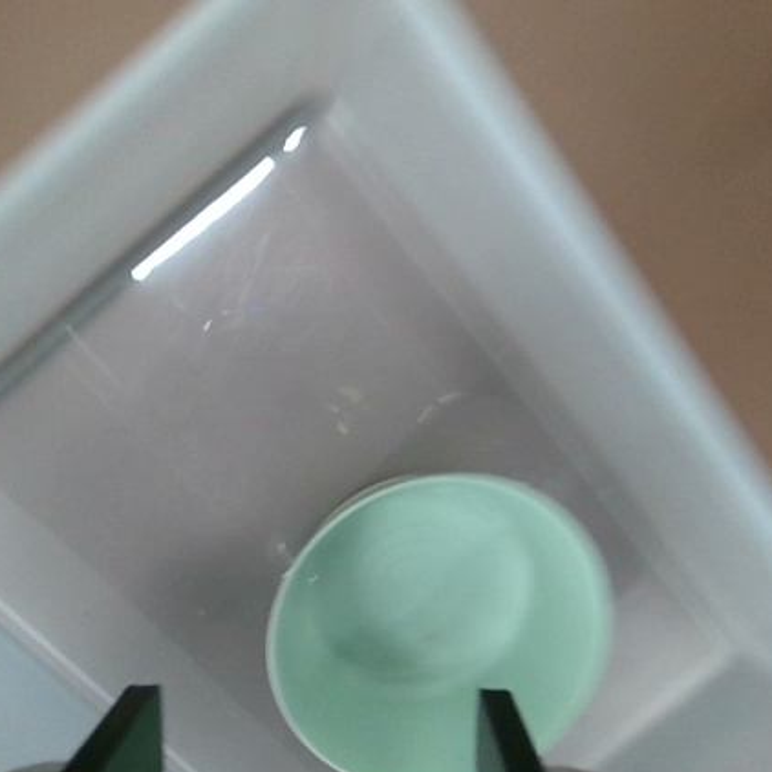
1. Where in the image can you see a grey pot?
not in view
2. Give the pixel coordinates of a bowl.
[439, 624]
